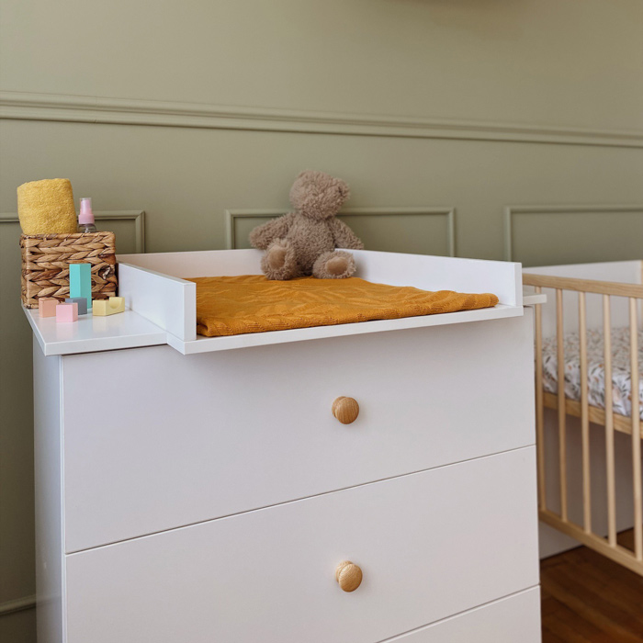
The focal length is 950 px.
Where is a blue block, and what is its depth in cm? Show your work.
Location: (81, 282)
Edges: (78, 264), (88, 310)
Size in pixels = √((88 − 78)² + (310 − 264)²) = 47 px
Physical size ≈ 7.8 cm
Depth = focal length × physical size ÷ size in pixels = 950 × 7.8 ÷ 47 = 157.7 cm
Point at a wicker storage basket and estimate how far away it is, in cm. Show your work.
Location: (58, 261)
Edges: (22, 270), (115, 257)
Size in pixels = √((115 − 22)² + (270 − 257)²) = 94 px
Physical size ≈ 16.2 cm
Depth = focal length × physical size ÷ size in pixels = 950 × 16.2 ÷ 94 = 163.7 cm
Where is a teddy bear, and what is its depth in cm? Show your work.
Location: (309, 232)
Edges: (287, 278), (334, 177)
Size in pixels = √((334 − 287)² + (278 − 177)²) = 111 px
Physical size ≈ 24.7 cm
Depth = focal length × physical size ÷ size in pixels = 950 × 24.7 ÷ 111 = 211.4 cm
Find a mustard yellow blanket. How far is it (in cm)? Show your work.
Location: (313, 302)
Edges: (197, 305), (495, 299)
Size in pixels = √((495 − 197)² + (305 − 299)²) = 298 px
Physical size ≈ 48.4 cm
Depth = focal length × physical size ÷ size in pixels = 950 × 48.4 ÷ 298 = 154.3 cm
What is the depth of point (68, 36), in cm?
199.1
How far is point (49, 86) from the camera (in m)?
1.979
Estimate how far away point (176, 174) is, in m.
2.131
